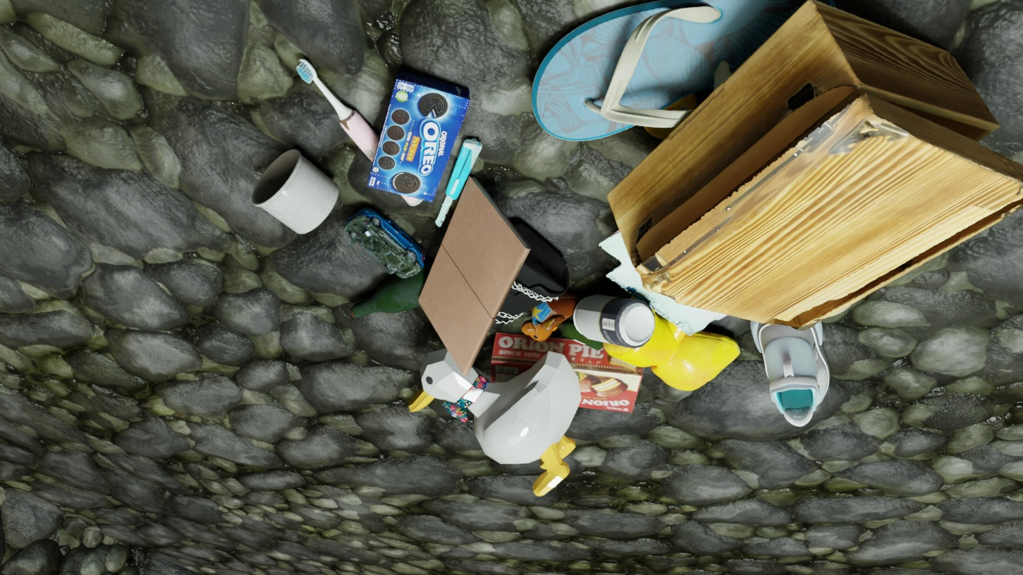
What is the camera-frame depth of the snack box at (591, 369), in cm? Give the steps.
Opposite edges: (492, 348), (637, 393)
True size parallel to the image plane ≈ 24.4 cm
Apparent size = √((637 − 492)² + (393 − 348)²) = 152 px
Focal length ≈ 730 px
Distance from the camera = focal length × true size ÷ apparent size = 730 × 24.4 ÷ 152 = 117.2 cm
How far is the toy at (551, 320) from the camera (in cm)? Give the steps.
Opposite edges: (528, 336), (573, 296)
True size parallel to the image plane ≈ 8.8 cm
Apparent size = √((573 − 528)² + (336 − 296)²) = 60 px
Distance from the camera = focal length × true size ÷ apparent size = 730 × 8.8 ÷ 60 = 107.1 cm
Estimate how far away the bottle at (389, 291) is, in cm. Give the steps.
Opposite edges: (351, 308), (420, 293)
True size parallel to the image plane ≈ 10.3 cm
Apparent size = √((420 − 351)² + (308 − 293)²) = 71 px
Distance from the camera = focal length × true size ÷ apparent size = 730 × 10.3 ÷ 71 = 105.9 cm
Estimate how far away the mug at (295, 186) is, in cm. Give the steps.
Opposite edges: (265, 169), (324, 220)
True size parallel to the image plane ≈ 9.7 cm
Apparent size = √((324 − 265)² + (220 − 169)²) = 78 px
Distance from the camera = focal length × true size ÷ apparent size = 730 × 9.7 ÷ 78 = 90.8 cm
